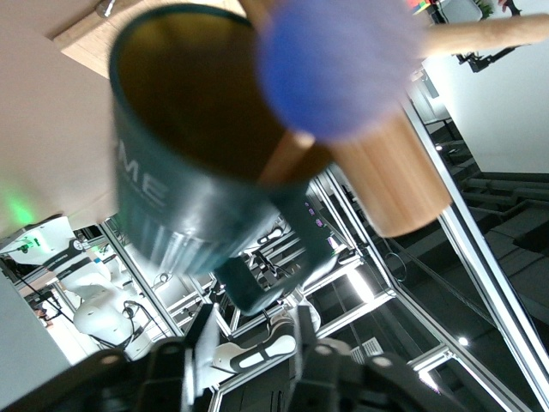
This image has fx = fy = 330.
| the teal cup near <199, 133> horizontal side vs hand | left |
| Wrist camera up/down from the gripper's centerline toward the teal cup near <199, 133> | up |
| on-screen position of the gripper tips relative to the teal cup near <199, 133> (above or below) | below |
